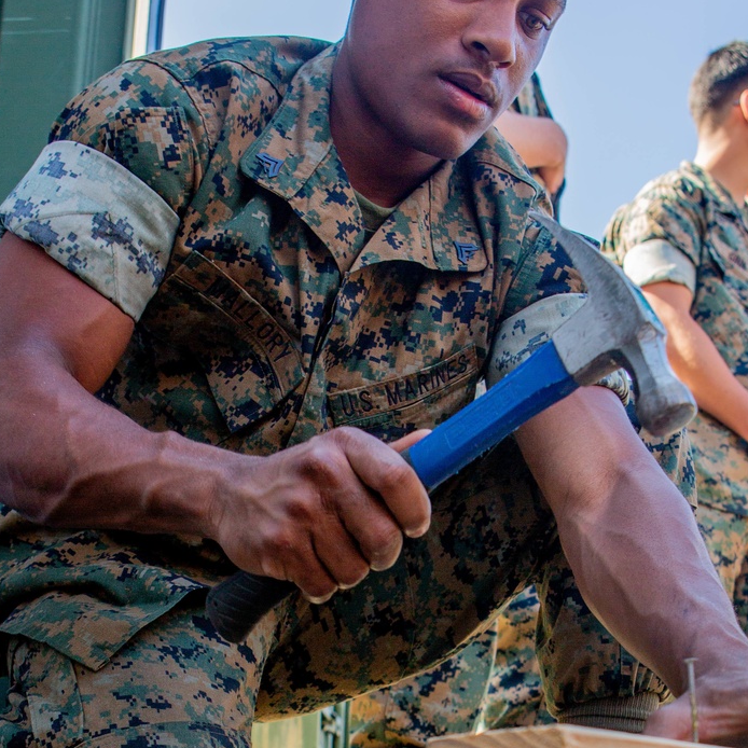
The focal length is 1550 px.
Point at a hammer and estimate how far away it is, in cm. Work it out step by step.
Location: (517, 396)
Opposite edges: (212, 619), (643, 303)
Size in the image = √((643 - 212)² + (619 - 303)²) = 534 px
Real size ≈ 31.9 cm
Depth = focal length × real size / size in the image = 1550 × 31.9 / 534 = 92.6 cm
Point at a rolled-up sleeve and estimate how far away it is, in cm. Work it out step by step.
Location: (95, 222)
Opposite edges: (28, 170), (163, 276)
Size in the image = √((163 - 28)² + (276 - 170)²) = 172 px
Real size ≈ 12.0 cm
Depth = focal length × real size / size in the image = 1550 × 12.0 / 172 = 108.1 cm
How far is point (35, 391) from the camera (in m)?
1.018
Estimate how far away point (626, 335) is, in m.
0.913
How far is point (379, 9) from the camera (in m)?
1.246
